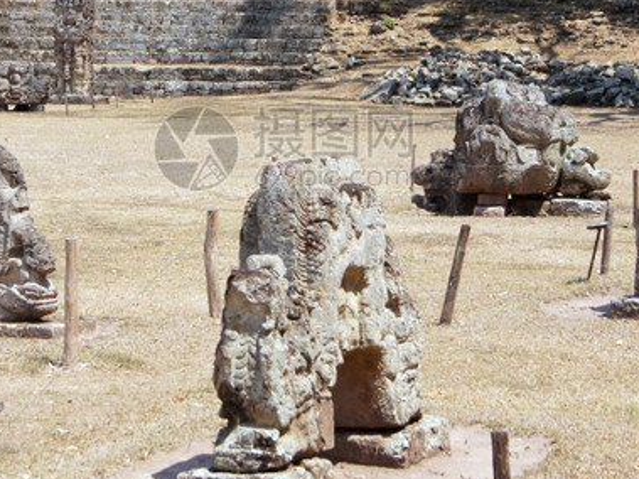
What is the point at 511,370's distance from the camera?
9737 millimetres

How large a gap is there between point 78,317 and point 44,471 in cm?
311

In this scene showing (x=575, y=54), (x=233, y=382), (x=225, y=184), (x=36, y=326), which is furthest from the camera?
(x=575, y=54)

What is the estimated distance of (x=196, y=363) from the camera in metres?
9.98

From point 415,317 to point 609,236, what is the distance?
584 cm

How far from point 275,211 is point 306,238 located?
18 centimetres

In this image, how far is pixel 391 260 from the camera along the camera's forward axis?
750 cm

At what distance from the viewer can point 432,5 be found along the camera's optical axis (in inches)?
1425

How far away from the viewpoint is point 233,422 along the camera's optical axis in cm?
684

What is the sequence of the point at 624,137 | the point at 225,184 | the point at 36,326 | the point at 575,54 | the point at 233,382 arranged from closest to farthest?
the point at 233,382, the point at 36,326, the point at 225,184, the point at 624,137, the point at 575,54

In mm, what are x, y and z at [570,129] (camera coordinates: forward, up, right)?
(16788, 1168, 2653)

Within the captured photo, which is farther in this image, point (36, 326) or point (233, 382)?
point (36, 326)

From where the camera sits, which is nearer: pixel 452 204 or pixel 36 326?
pixel 36 326

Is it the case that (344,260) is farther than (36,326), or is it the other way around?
(36,326)

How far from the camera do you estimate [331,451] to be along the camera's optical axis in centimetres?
748

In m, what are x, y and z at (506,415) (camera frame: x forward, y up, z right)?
(8.56, -0.94, 1.00)

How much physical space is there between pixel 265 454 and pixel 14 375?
135 inches

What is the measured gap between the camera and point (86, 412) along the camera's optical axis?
28.6ft

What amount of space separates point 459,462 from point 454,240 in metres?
7.50

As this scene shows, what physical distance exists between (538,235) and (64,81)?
17716mm

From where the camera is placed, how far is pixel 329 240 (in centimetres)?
694

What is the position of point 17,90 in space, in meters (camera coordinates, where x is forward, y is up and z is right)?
(29.03, 2.75, -5.56)

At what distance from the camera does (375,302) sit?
732 cm
